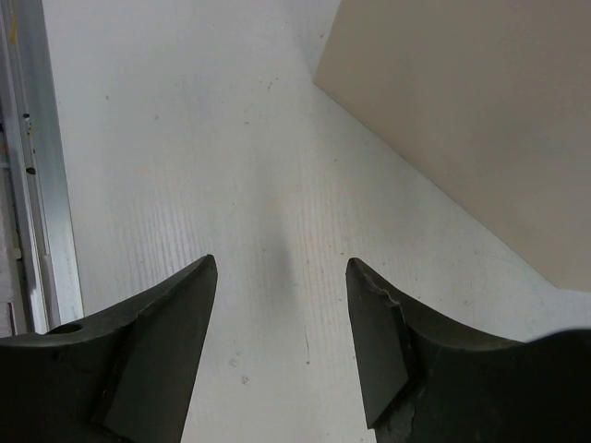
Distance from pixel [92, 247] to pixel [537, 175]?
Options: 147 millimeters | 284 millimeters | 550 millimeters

284 millimeters

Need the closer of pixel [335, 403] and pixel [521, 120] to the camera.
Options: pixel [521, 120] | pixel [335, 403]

pixel [521, 120]

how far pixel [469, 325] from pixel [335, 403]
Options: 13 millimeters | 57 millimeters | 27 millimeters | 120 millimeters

120 millimeters

